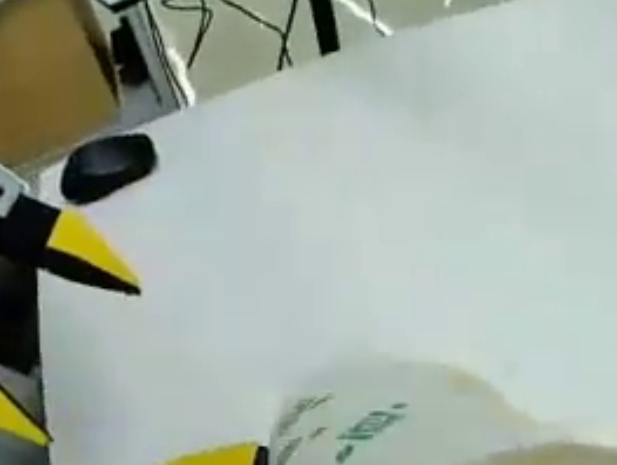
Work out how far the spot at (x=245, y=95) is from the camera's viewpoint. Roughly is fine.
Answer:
20 in.
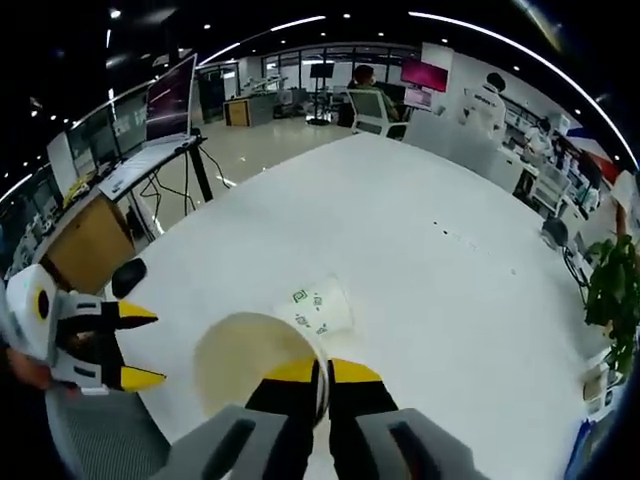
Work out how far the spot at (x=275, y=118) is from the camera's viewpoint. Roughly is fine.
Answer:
154 in.
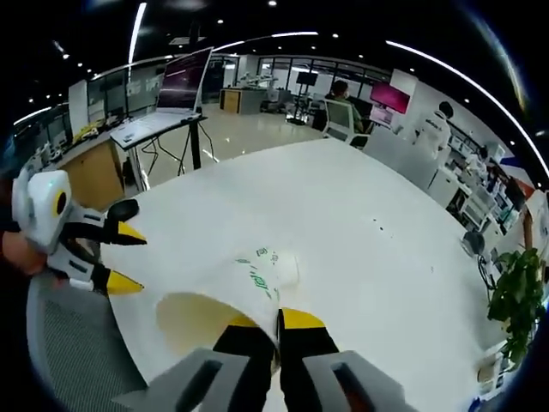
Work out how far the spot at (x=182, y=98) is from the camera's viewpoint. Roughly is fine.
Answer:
18 in.
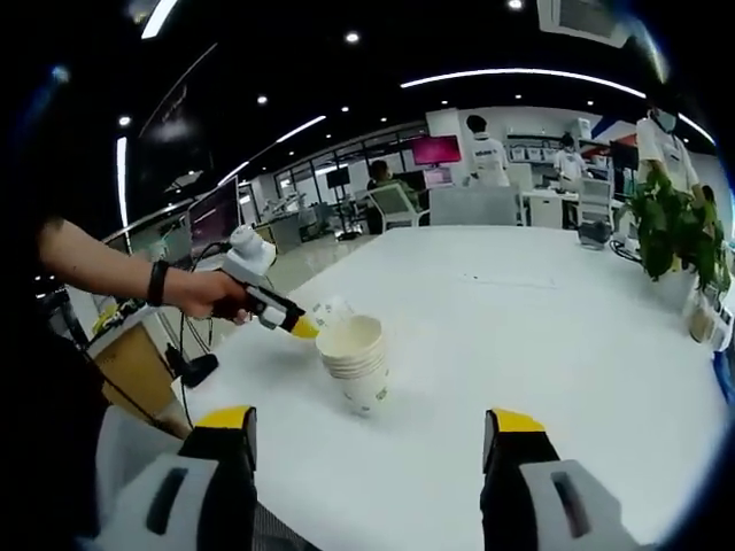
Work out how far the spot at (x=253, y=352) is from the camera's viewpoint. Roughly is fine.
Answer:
18 in.
